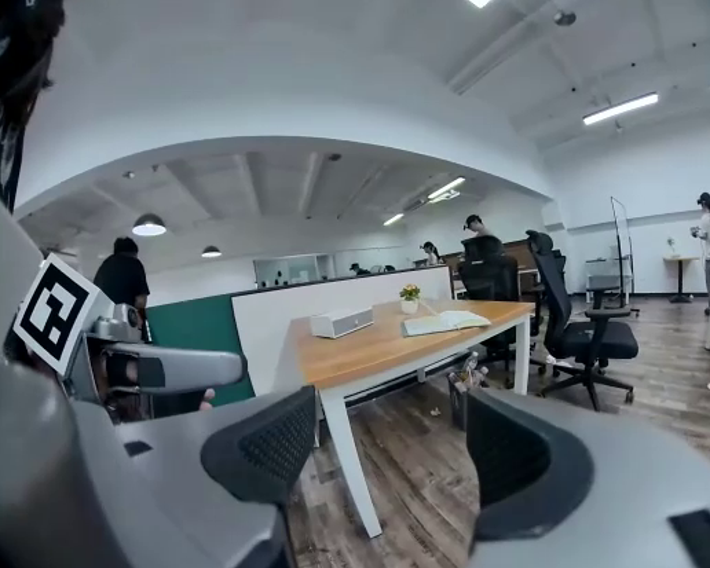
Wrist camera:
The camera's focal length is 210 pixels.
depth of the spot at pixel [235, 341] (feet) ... 4.3
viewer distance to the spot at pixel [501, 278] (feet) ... 4.0
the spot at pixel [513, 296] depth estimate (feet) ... 3.9
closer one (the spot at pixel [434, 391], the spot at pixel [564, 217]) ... spot at pixel [434, 391]
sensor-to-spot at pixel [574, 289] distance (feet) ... 9.5
